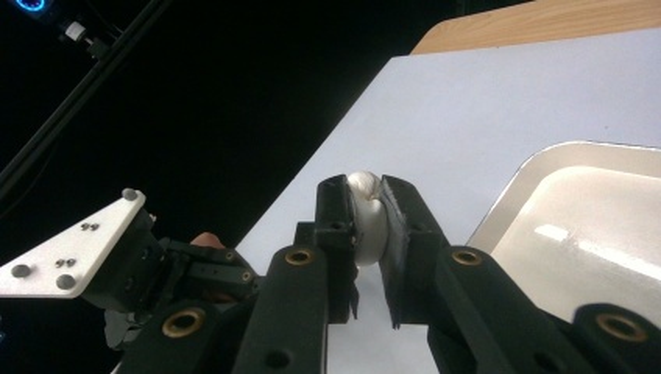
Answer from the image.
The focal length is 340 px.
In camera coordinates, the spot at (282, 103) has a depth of 41.7 in.
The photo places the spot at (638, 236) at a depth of 7.2 in.
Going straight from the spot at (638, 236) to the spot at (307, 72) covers 39.0 in.
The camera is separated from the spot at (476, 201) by 10.6 in.
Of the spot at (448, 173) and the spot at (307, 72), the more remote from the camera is the spot at (307, 72).
